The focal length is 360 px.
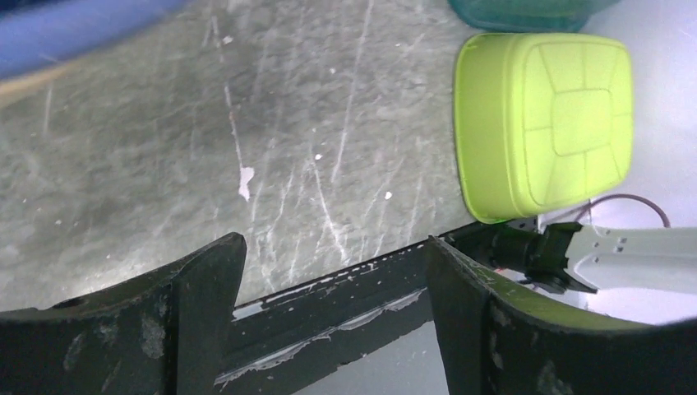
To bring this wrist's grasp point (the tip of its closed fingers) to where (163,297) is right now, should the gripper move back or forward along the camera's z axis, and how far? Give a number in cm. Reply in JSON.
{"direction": "back", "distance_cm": 6.6}

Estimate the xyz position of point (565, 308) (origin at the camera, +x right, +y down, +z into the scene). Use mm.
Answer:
(48, 24, 78)

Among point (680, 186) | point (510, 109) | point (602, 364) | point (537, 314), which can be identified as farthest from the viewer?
point (680, 186)

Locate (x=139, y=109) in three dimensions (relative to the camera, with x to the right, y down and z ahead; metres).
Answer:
(-0.176, -0.076, 0.297)

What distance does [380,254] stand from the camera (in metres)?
0.45

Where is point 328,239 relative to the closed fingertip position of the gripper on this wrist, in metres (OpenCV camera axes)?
(-0.016, 0.027, 0.255)

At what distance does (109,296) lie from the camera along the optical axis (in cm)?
8.1

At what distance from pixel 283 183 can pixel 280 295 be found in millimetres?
121

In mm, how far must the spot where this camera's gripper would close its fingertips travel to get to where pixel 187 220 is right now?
226

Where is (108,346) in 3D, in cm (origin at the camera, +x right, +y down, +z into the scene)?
(-4.4, 2.7, 6.4)

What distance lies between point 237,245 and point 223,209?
21.7cm

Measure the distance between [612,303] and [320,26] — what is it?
2.337ft

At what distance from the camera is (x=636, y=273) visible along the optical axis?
35.1cm

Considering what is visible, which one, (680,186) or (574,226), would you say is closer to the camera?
(574,226)

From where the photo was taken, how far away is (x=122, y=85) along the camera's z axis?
0.949 feet

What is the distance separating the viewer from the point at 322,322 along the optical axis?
0.41 meters

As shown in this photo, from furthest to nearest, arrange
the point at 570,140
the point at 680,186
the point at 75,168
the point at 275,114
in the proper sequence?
the point at 680,186 > the point at 570,140 > the point at 275,114 > the point at 75,168

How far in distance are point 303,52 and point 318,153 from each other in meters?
0.11

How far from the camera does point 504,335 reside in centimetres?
7.3

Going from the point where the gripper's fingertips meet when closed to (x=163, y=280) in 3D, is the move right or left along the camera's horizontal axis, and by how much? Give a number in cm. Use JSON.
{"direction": "left", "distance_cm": 4.2}

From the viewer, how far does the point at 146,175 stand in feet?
1.00

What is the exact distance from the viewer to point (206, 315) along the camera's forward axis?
0.11 m

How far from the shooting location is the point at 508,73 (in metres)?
0.43

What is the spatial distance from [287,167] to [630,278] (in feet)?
1.22

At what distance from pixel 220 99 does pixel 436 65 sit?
28.1cm

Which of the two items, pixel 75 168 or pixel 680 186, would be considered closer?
pixel 75 168

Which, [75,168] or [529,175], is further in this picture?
[529,175]
